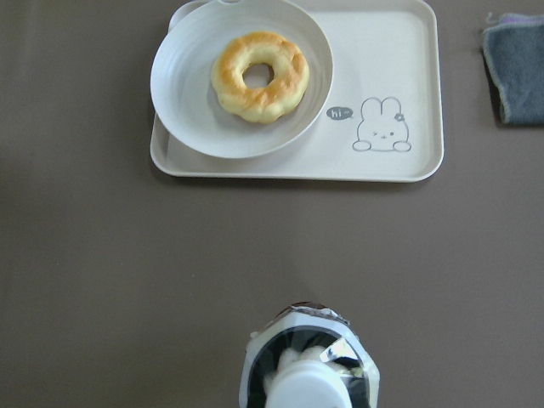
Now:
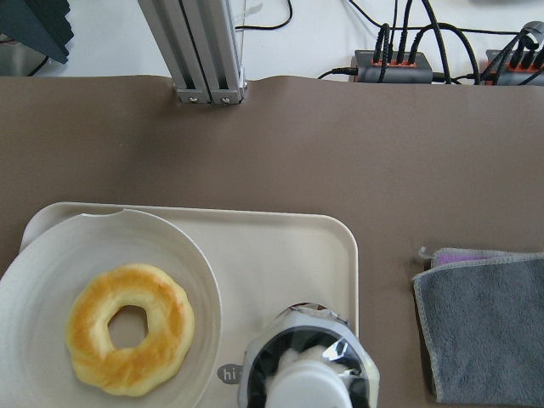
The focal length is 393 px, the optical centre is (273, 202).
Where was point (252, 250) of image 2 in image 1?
[347, 29]
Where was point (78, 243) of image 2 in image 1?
[212, 27]
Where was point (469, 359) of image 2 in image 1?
[531, 89]
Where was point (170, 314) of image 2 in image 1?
[293, 59]
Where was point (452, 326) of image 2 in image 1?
[516, 69]
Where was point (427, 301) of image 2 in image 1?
[494, 54]
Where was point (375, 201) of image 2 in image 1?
out of view
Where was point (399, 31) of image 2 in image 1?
out of view
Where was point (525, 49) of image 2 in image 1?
out of view
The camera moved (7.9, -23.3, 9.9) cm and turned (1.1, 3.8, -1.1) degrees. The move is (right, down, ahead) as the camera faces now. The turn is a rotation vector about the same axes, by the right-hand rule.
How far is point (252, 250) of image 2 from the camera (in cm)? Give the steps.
Match in image 1: (347, 29)
Lens distortion: small
With the camera's turn undone = (347, 29) rotated by (-1.1, -3.8, 1.1) degrees = (323, 41)
Parallax in y = 41 - 250 = -209 px
Pixels from centre = 41 - 202 = -161 px
Depth = (focal length × move down - pixels from centre × move ahead) / parallax = (393 × (-23.3) - (-161) × 9.9) / (-209) = (-9156.9 - (-1593.9)) / (-209) = -7563 / (-209) = 36.2 cm
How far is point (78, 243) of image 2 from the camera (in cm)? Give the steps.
Match in image 1: (212, 27)
Lens distortion: small
With the camera's turn undone = (212, 27) rotated by (-1.1, -3.8, 1.1) degrees = (189, 32)
Parallax in y = 32 - 243 = -211 px
Pixels from centre = 32 - 202 = -170 px
Depth = (focal length × move down - pixels from centre × move ahead) / parallax = (393 × (-23.3) - (-170) × 9.9) / (-211) = (-9156.9 - (-1683)) / (-211) = -7473.9 / (-211) = 35.4 cm
